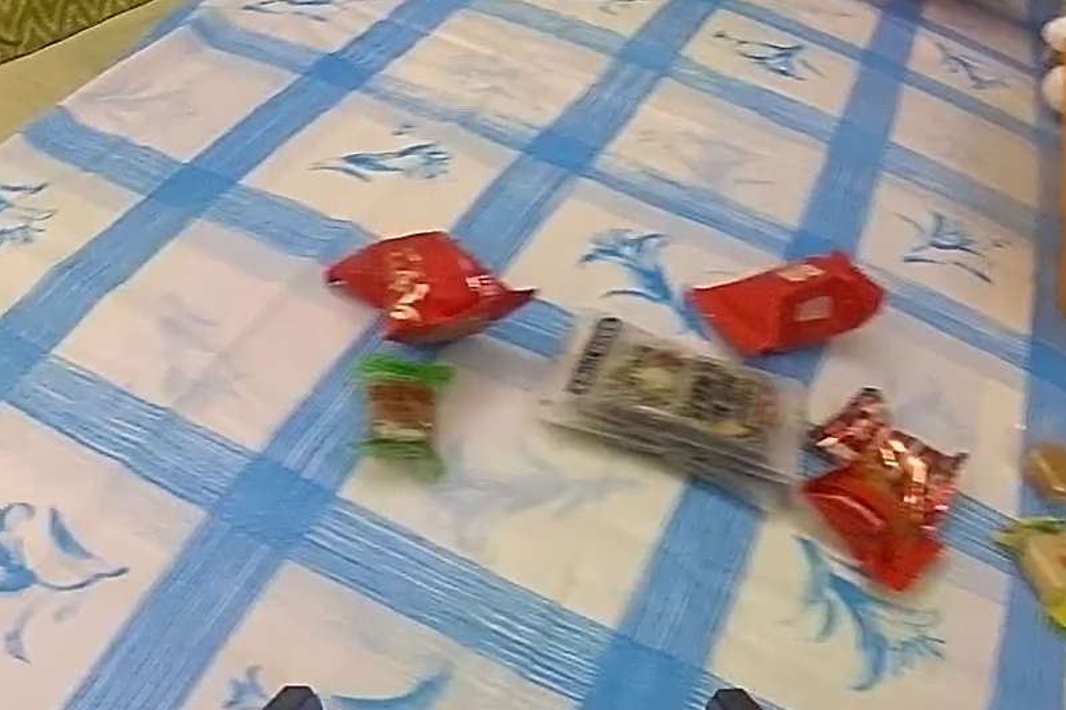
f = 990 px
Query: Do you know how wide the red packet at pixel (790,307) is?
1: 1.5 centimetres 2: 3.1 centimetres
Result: 2: 3.1 centimetres
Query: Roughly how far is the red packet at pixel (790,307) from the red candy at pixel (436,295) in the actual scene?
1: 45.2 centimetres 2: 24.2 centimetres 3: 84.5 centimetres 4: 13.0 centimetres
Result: 4: 13.0 centimetres
